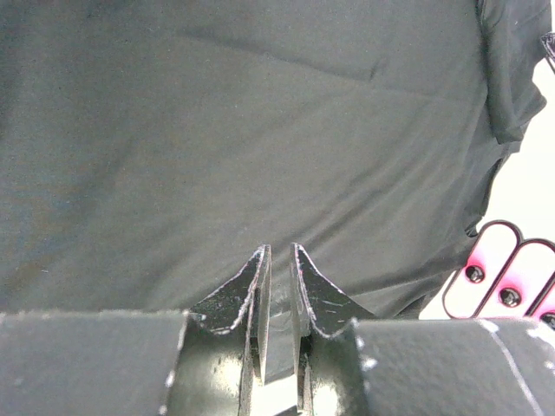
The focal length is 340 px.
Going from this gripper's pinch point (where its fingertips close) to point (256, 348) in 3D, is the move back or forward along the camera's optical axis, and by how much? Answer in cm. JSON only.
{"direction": "back", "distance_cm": 5.9}

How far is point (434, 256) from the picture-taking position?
1.698 ft

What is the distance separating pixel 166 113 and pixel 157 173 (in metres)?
0.041

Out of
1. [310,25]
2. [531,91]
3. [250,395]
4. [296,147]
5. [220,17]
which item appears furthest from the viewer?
[531,91]

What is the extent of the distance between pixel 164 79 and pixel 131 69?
1.9 centimetres

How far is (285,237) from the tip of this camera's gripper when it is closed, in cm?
17.3

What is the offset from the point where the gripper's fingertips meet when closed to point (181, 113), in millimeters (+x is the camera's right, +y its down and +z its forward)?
(-63, -80, 67)

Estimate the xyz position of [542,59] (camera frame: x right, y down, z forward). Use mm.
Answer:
(326, -188, 422)

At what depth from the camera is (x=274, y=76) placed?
24.0 cm

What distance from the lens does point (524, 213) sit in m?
0.520

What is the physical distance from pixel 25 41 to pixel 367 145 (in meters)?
0.262

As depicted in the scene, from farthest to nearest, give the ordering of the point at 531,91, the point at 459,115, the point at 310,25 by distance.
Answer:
the point at 531,91, the point at 459,115, the point at 310,25

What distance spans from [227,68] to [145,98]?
0.055 m

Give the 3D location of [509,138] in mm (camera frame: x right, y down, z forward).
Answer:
(313, -98, 464)

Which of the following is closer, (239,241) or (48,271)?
(48,271)

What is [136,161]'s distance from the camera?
0.215m

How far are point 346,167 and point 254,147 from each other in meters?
0.104

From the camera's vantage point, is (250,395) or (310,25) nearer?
(250,395)

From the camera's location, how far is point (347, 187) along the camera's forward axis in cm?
33.6

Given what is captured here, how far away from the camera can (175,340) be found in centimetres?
3.5

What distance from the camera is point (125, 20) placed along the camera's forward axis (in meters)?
0.178

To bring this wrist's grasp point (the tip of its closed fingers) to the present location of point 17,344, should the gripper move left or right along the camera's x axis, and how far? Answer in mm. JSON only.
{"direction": "left", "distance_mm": 24}

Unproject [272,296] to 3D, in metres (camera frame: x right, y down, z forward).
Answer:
(-0.010, 0.091, 0.352)

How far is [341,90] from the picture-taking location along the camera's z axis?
0.277 metres

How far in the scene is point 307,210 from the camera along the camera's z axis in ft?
1.051

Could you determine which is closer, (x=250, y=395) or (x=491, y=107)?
(x=250, y=395)

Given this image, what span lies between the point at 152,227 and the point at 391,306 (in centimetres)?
39.7
